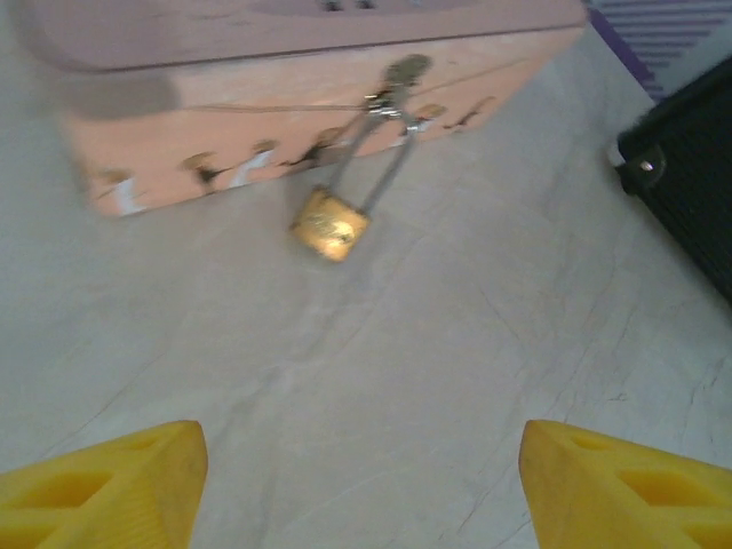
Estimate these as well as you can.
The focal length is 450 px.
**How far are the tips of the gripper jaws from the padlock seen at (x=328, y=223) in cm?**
roughly 12.7 cm

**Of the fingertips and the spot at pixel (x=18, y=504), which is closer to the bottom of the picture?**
the spot at pixel (x=18, y=504)

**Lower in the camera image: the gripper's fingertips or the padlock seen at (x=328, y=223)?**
the gripper's fingertips

